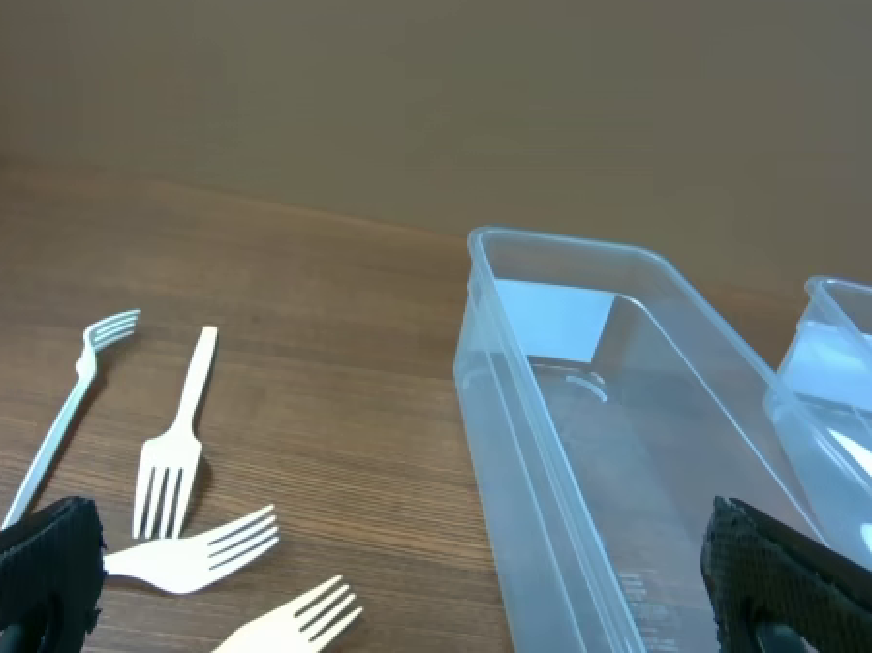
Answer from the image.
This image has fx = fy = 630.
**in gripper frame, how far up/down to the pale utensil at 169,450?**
The up/down move of the end effector in its own frame that lines it up with the pale utensil at 169,450 is 13.3 cm down.

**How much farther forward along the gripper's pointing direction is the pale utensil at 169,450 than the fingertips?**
Moving straight along its axis, the tool tip reaches the level of the pale utensil at 169,450 after 18.2 cm.

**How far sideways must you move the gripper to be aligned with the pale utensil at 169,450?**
With respect to the gripper tips, the lateral displacement of the pale utensil at 169,450 is 11.9 cm to the left.

